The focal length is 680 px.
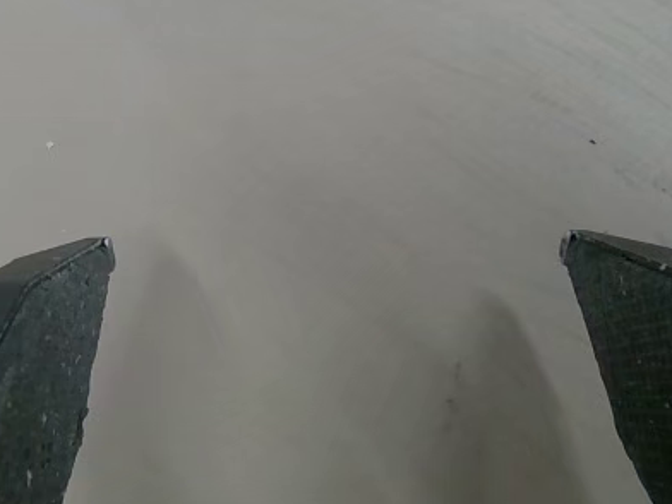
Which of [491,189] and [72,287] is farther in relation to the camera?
[491,189]

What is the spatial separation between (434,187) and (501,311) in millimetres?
27

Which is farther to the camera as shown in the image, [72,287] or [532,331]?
[532,331]

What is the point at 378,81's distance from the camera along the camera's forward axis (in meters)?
0.14

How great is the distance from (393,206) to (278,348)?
35mm

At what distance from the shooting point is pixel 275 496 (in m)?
0.10

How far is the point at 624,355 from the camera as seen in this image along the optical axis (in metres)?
0.09

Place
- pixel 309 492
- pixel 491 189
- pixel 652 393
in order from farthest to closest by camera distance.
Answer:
pixel 491 189 → pixel 309 492 → pixel 652 393

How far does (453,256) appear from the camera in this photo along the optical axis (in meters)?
0.12

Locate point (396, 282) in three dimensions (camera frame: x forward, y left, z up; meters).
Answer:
(0.119, -0.011, -0.005)

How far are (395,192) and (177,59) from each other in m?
0.06

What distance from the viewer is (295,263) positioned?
0.12 metres

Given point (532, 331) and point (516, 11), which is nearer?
point (532, 331)

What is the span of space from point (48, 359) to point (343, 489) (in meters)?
0.05

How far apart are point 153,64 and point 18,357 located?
0.297ft

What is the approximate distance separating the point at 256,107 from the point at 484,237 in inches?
2.08

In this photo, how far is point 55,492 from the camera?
78 mm

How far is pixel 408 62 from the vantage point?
14.5 cm

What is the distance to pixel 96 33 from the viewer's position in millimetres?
146

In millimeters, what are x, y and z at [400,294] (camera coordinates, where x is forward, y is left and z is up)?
(118, -11, -7)

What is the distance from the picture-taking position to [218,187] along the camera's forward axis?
126 millimetres

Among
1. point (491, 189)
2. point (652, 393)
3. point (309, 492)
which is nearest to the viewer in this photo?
point (652, 393)

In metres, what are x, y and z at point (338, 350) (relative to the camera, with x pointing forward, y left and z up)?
(0.112, 0.000, -0.016)
